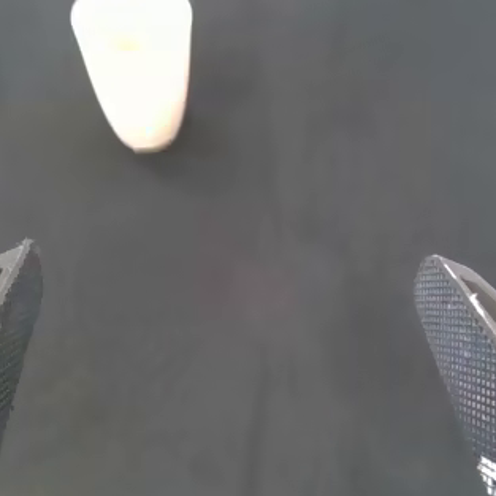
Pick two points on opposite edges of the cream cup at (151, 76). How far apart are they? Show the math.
Physical size: about 7.0 cm
Edge pixels: (89, 76), (189, 76)
Size in the image = 189 - 89 = 100 px
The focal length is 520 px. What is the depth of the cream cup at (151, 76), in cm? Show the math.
Distance = focal length * physical size / size in the image = 520 * 7.0 / 100 = 36.4 cm
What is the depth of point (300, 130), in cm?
42.1
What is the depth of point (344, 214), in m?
0.383
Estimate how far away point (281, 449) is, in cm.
31.0
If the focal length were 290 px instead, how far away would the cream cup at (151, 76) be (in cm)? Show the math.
Distance = focal length * physical size / size in the image = 290 * 7.0 / 100 = 20.3 cm
